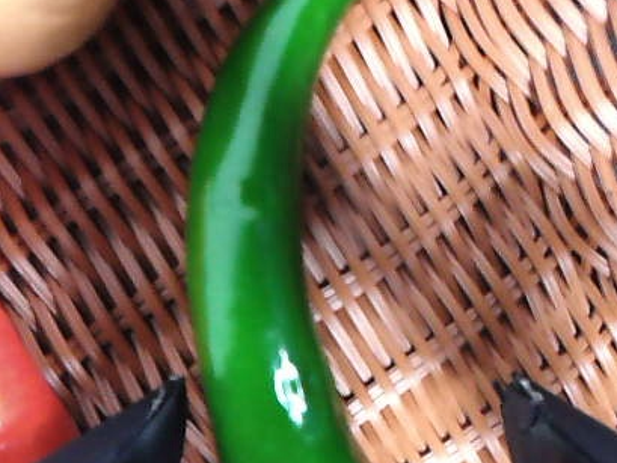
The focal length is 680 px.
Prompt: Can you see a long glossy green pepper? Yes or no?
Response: Yes

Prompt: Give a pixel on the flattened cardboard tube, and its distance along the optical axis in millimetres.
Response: This photo doesn't show any flattened cardboard tube.

